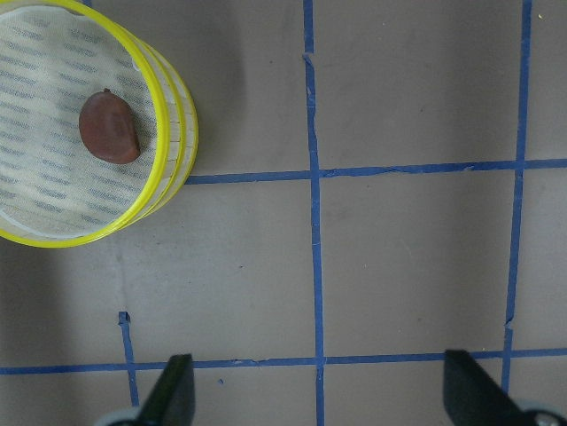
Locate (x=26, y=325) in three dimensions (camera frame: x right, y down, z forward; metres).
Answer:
(-0.332, 0.144, 0.526)

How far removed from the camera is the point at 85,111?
14.51 inches

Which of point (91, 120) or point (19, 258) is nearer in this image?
point (91, 120)

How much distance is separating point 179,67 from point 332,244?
0.269 meters

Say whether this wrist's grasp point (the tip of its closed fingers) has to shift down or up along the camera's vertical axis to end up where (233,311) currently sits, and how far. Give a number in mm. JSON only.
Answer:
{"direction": "down", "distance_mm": 66}

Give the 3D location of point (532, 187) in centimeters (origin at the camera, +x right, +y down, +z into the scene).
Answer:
(28.6, -2.9, 47.7)

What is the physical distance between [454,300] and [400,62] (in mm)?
289

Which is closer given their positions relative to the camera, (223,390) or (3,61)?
(3,61)

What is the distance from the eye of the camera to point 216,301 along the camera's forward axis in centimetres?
51.4

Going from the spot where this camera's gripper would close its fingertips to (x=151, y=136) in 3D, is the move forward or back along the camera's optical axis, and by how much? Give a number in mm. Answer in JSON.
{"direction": "forward", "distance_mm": 233}

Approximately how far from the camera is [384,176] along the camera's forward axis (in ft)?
1.571

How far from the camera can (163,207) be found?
1.615 feet

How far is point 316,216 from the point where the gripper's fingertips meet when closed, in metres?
0.335

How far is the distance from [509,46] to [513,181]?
0.149m

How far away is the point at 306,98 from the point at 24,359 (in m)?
0.491

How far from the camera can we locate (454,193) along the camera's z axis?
0.481 m

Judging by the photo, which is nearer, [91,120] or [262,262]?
[91,120]

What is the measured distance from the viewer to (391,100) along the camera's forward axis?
0.462 metres

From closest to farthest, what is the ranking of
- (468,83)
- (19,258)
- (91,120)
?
(91,120), (468,83), (19,258)

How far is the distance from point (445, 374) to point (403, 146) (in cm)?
36.2

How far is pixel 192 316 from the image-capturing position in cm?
51.8

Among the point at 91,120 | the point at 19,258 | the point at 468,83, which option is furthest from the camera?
the point at 19,258

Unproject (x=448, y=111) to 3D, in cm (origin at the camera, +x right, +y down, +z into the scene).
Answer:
(18.4, -11.4, 46.3)

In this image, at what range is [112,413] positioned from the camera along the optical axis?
1.797ft

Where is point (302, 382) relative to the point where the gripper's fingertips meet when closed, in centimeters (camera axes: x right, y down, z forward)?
(1.0, 16.0, 37.2)

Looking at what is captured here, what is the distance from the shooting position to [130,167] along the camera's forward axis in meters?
0.400
